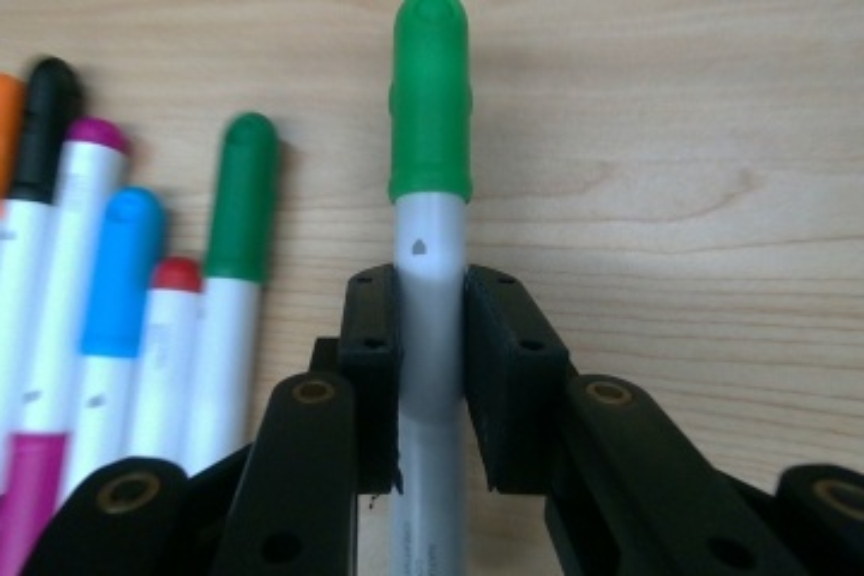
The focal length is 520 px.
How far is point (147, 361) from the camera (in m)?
0.133
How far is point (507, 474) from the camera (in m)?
0.079
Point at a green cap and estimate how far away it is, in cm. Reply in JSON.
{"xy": [428, 109], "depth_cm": 10.0}
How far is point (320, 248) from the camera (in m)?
0.145
